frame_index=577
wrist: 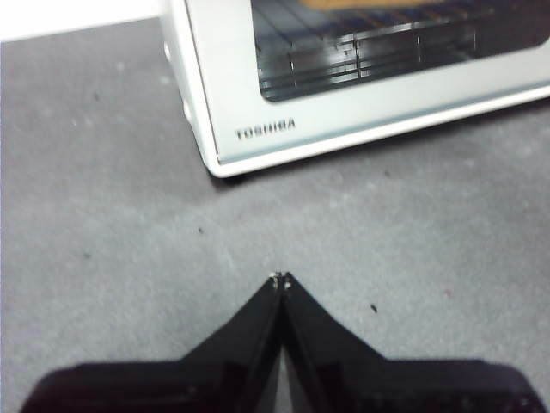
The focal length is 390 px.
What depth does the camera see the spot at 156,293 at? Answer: 9.0 inches
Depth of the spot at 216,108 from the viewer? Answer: 9.3 inches
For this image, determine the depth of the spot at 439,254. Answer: 9.3 inches
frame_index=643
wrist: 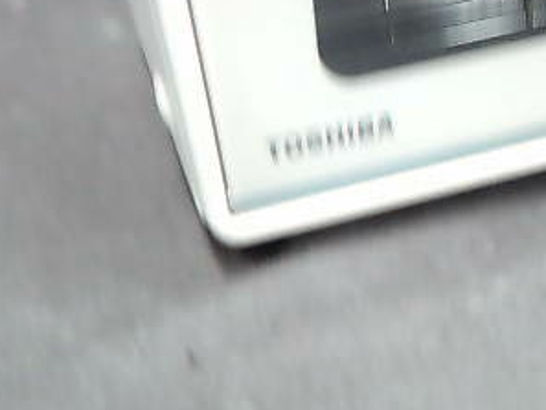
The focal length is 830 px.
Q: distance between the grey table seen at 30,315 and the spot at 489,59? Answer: 6.9 inches
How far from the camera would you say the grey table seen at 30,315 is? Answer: 11.5 inches
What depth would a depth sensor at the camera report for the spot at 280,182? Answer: 10.4 inches
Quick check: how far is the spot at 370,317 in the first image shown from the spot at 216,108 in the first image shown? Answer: 5.9 inches
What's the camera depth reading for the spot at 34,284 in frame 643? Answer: 12.1 inches
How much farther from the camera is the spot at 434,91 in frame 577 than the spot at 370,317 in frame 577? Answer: 2.9 inches
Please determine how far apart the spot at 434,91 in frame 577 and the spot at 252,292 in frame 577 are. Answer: 7.6 inches
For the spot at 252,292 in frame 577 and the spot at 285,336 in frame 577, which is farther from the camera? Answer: the spot at 252,292 in frame 577
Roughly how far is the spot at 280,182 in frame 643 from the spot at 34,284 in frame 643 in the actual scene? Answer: 4.1 inches
